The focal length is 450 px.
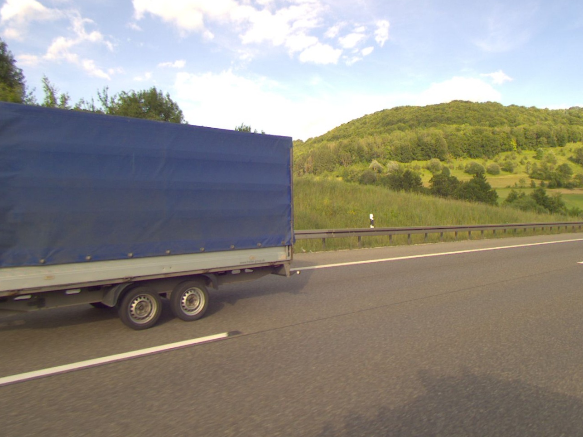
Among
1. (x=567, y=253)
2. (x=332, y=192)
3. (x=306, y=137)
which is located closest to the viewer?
(x=306, y=137)

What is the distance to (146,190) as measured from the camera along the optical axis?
5476 millimetres

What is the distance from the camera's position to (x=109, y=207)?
17.1 ft

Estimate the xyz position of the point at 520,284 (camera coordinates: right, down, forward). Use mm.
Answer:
(4486, 1244, 8817)

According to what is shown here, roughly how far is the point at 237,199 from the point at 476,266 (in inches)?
305

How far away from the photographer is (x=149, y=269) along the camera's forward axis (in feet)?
18.3

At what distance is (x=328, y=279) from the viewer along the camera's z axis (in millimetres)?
9233

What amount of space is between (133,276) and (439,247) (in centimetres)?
1343

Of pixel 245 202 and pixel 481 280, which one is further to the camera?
pixel 481 280

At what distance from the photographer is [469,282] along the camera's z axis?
352 inches

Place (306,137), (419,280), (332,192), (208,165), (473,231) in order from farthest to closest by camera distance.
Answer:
(332,192)
(473,231)
(419,280)
(306,137)
(208,165)

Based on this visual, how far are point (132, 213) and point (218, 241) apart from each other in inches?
48.0

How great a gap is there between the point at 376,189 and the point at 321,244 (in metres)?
13.9

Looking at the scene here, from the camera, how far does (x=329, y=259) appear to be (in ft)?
41.5

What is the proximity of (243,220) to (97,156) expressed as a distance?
2128 mm

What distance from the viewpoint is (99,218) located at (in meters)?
5.13

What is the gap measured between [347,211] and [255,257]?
58.5ft

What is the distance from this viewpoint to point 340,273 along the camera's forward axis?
9986 millimetres

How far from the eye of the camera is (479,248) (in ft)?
54.8

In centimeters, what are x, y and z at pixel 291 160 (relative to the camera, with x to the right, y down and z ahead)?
(1, -86, 700)

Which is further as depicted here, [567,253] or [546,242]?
[546,242]

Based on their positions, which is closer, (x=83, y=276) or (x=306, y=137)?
(x=83, y=276)

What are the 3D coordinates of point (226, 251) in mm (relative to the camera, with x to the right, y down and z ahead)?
(-905, 433, 6257)
